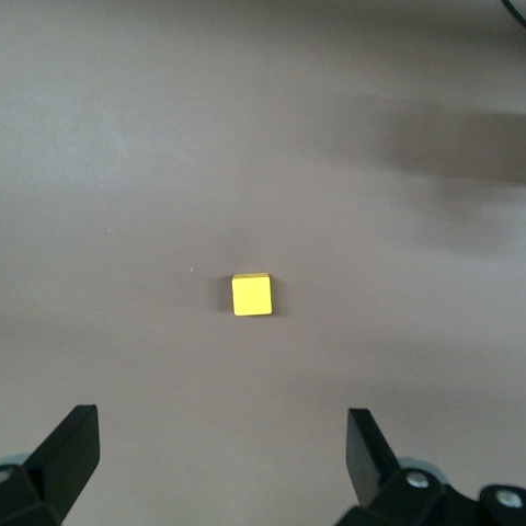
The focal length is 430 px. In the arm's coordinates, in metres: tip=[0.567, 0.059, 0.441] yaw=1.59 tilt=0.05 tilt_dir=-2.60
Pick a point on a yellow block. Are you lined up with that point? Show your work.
Yellow block: at (250, 287)
Going straight down, the gripper lands at: (250, 286)
Offset right in the picture ~ -0.001 m
Offset up in the picture ~ -0.001 m
Picture right, in the arm's axes = (cos(yaw), sin(yaw)) = (cos(1.59), sin(1.59)) = (-0.019, 1.000)
Picture up, in the arm's axes = (-sin(yaw), cos(yaw)) = (-1.000, -0.019)
Move = offset right * picture right + offset up * picture up = -0.001 * (-0.019, 1.000) + (-0.001) * (-1.000, -0.019) = (0.001, -0.001) m
Target = tip + move = (0.567, 0.059) + (0.001, -0.001) = (0.568, 0.058) m
Length of the move = sqrt(0.001**2 + (-0.001)**2) = 0.001 m
Lined up (within 0.02 m)? 0.001 < 0.02, so yes
